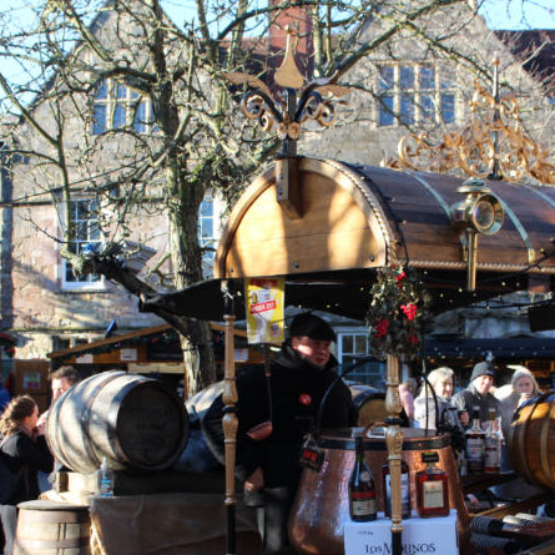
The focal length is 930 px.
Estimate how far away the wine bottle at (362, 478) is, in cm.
394.9
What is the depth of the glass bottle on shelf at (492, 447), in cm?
600.0
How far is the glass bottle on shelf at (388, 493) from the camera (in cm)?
402.7
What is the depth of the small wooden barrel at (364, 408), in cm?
670.3
